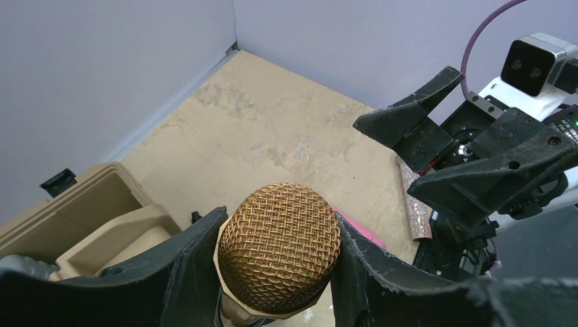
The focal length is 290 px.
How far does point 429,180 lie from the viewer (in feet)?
0.722

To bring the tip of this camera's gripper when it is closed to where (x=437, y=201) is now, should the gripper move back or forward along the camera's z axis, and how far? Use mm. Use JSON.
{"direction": "forward", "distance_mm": 84}

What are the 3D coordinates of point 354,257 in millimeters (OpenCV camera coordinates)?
(19, 28, 90)

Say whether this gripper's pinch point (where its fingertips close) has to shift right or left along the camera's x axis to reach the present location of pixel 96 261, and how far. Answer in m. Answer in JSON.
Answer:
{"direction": "left", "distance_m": 0.133}

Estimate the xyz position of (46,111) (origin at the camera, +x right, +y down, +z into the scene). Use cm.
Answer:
(-46.1, -10.2, 53.8)

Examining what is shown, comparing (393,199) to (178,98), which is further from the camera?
(178,98)

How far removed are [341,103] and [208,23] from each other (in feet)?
1.418

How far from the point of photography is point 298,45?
846 mm

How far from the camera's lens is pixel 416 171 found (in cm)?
30.4

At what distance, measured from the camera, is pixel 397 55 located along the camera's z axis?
0.711 meters

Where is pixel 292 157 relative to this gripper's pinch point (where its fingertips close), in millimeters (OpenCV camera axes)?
(6, -45, 590)

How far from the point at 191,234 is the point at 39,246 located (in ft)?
1.815

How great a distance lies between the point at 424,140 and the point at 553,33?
44.4 centimetres

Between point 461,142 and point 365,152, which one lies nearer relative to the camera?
point 461,142

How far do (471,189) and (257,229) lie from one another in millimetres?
198

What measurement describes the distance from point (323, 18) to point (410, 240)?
57.8cm

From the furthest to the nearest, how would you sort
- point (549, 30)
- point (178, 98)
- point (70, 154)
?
point (178, 98) → point (70, 154) → point (549, 30)

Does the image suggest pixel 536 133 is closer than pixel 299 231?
No

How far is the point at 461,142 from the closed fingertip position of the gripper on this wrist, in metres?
0.230

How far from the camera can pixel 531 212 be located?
13.57 inches

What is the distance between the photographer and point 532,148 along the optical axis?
21.8cm

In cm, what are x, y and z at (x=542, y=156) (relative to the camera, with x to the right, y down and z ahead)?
(18.2, -0.7, 21.2)

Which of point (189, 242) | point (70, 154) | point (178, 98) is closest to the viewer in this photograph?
point (189, 242)

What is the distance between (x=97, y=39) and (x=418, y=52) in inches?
26.73

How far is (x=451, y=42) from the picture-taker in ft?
2.043

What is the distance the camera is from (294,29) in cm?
81.2

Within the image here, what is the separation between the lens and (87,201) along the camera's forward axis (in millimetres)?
507
